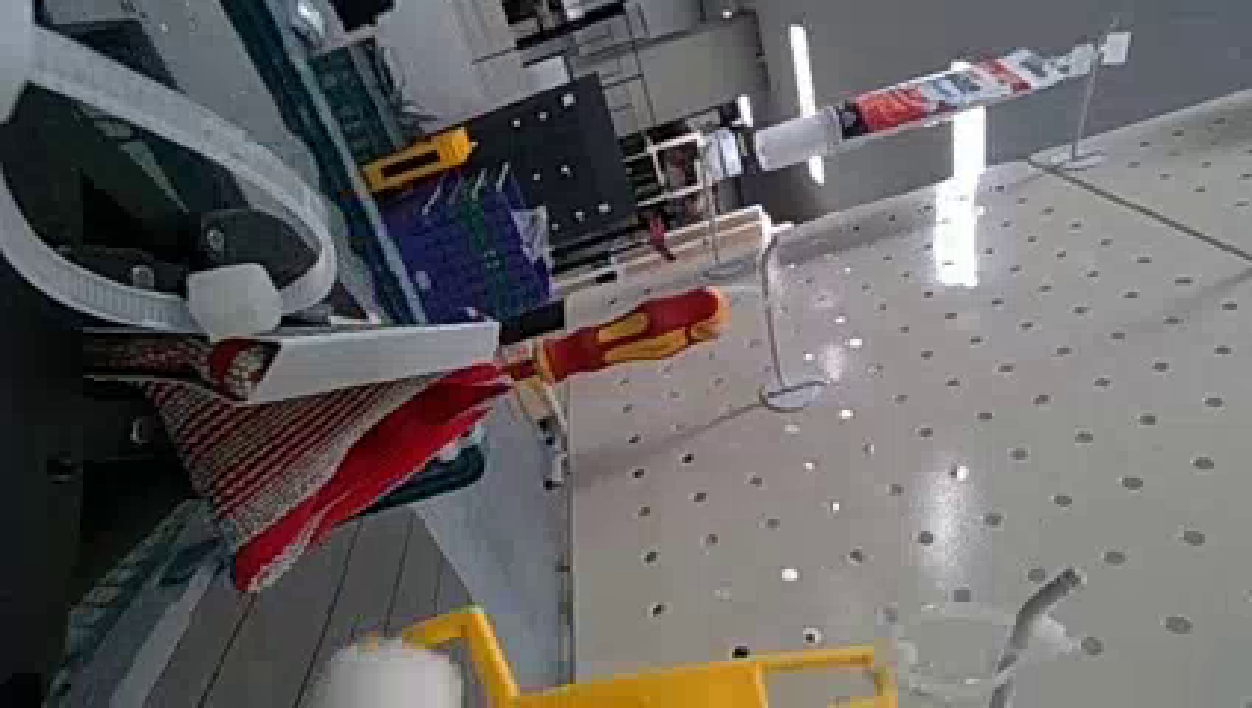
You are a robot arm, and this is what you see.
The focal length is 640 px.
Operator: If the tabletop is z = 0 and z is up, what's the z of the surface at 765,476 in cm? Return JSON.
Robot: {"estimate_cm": 0.0}
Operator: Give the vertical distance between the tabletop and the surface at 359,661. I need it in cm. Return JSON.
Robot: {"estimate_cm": 9.7}
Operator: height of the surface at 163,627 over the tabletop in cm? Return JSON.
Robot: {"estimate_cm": 9.3}
